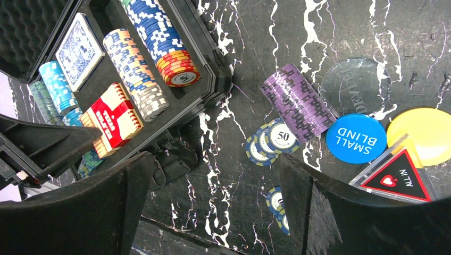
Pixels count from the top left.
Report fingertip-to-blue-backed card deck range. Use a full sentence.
The distance separating the blue-backed card deck from the fingertips is 272 millimetres.
